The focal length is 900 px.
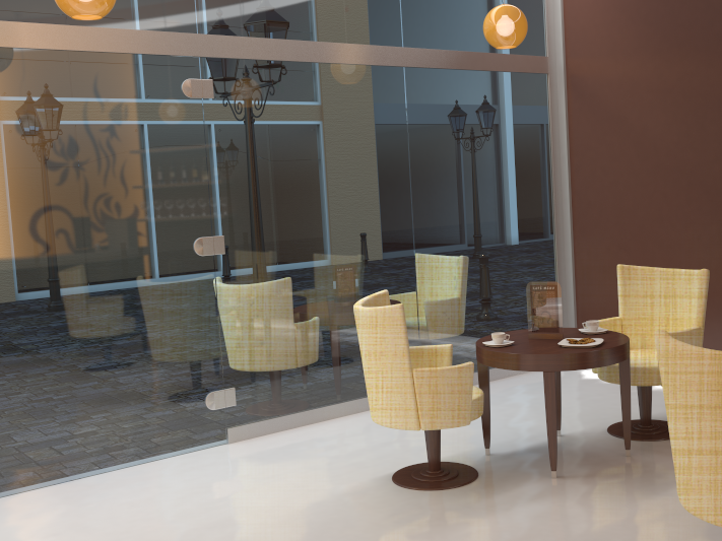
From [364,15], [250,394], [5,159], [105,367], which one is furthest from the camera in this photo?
[364,15]

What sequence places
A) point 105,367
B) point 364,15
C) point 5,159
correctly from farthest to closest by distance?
point 364,15, point 105,367, point 5,159

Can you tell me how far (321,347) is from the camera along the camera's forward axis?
6342mm

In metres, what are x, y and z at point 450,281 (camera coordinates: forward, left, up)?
(7.00, -0.70, -0.09)

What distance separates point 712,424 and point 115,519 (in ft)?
9.98

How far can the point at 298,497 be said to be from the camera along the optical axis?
480cm

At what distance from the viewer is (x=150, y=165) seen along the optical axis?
5.59m

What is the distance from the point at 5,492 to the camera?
5.18m

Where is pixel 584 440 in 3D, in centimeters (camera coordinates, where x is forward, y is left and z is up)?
(546, -137, -104)

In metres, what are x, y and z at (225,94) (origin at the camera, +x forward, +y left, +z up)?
(5.85, 0.87, 1.14)

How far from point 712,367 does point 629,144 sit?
14.4ft

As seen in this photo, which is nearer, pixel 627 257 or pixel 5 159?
pixel 5 159

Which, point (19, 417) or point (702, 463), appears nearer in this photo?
point (702, 463)

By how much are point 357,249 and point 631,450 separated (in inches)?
93.8

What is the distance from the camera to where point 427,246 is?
6854 millimetres

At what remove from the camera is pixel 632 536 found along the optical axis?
3.95m

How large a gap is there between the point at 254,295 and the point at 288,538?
6.96 feet

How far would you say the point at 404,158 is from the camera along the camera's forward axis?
6702 mm

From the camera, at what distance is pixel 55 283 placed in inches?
208

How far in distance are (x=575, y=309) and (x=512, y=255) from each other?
832 millimetres

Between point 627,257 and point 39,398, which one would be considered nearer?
point 39,398

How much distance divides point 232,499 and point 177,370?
1.17m

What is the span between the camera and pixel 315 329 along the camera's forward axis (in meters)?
6.31
